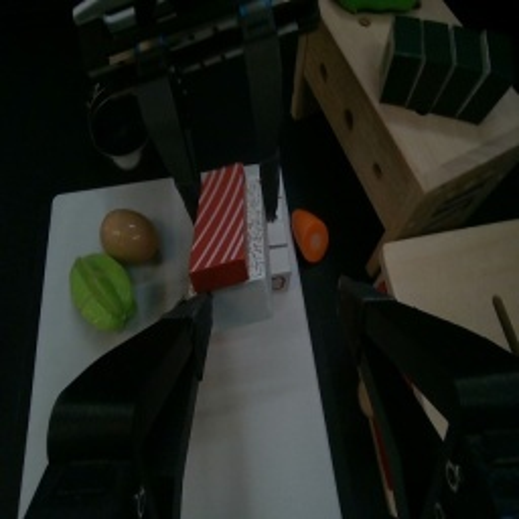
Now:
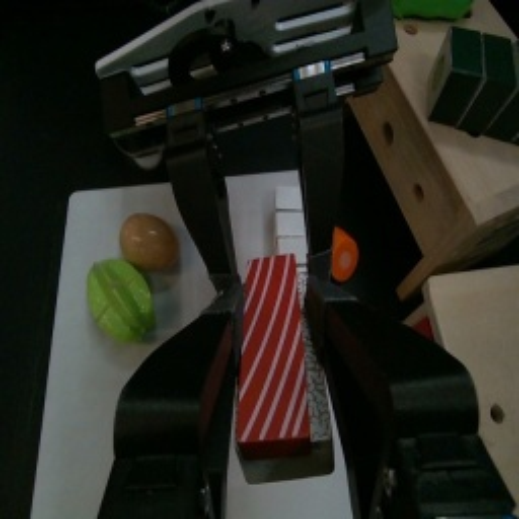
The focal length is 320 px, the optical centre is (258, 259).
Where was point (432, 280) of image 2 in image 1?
[386, 247]
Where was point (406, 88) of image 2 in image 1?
[360, 74]
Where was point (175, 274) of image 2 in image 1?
[155, 265]
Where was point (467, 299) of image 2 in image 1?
[419, 261]
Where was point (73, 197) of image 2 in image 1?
[57, 199]
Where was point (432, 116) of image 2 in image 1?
[383, 98]
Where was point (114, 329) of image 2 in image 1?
[96, 317]
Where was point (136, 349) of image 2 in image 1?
[119, 337]
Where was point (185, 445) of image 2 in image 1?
on the gripper
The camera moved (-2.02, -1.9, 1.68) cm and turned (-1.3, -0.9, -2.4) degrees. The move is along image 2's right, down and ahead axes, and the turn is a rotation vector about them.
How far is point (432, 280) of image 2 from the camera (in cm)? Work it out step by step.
In image 1: (386, 247)
Lens distortion: small
Corrected for the turn = (386, 247) rotated by (1.3, 0.9, 2.4) degrees = (393, 245)
Disparity in x = 393 - 432 = -39 px
Pixels from centre = 393 - 258 = 135 px
Depth = (focal length * move right - pixels from centre * move ahead) / disparity = (320 * (-2.02) - 135 * 1.68) / (-39) = (-646.4 - 226.8) / (-39) = -873.2 / (-39) = 22.4 cm
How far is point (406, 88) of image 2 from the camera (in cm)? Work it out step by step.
In image 1: (360, 74)
Lens distortion: small, but non-square pixels can throw off triangulation
Depth ≈ 24.4 cm
